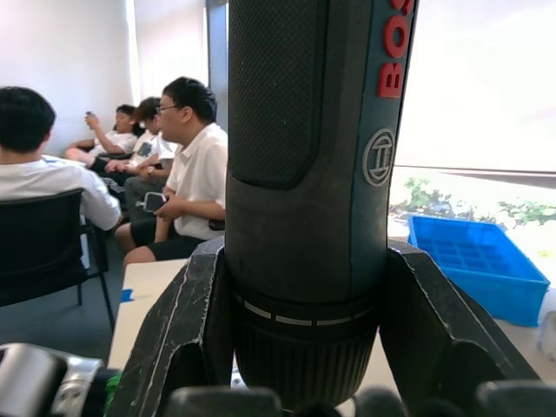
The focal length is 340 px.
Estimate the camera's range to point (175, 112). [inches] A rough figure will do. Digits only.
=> 49
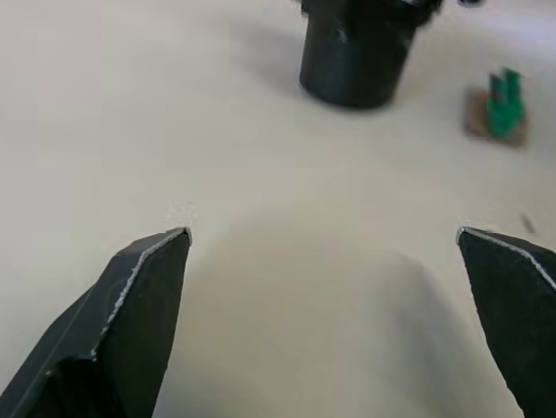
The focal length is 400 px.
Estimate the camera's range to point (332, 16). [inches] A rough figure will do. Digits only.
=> 6
